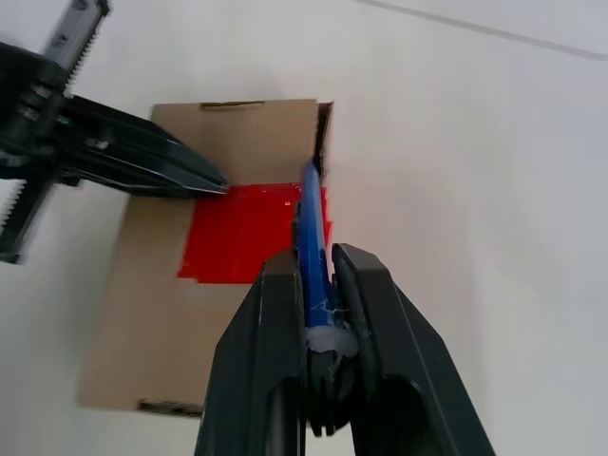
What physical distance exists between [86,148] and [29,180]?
0.030 m

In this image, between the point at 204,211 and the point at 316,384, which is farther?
the point at 204,211

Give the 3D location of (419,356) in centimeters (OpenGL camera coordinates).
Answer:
(2.0, -2.1, -6.0)

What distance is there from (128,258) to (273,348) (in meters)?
0.117

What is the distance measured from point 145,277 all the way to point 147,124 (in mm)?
63

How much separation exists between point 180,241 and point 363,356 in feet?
0.369

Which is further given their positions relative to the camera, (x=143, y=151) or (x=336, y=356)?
(x=143, y=151)

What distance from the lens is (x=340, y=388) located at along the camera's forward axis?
6.1 cm

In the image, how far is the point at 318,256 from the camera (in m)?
0.082

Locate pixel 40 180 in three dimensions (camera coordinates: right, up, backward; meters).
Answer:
(-0.106, 0.019, -0.155)

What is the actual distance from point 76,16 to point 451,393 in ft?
0.609

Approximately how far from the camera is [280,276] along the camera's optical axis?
75mm

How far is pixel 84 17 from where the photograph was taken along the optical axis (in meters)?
0.154

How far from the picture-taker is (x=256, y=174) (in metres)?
0.165

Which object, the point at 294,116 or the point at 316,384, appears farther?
the point at 294,116

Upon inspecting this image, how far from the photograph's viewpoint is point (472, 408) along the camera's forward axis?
0.181 feet

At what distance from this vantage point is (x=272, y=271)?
7.7 centimetres

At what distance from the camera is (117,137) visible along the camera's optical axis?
0.152 meters

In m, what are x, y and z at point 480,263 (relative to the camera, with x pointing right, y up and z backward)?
(0.100, -0.020, -0.204)

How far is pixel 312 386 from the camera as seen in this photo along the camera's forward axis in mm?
60

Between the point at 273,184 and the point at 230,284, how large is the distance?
4.6 cm
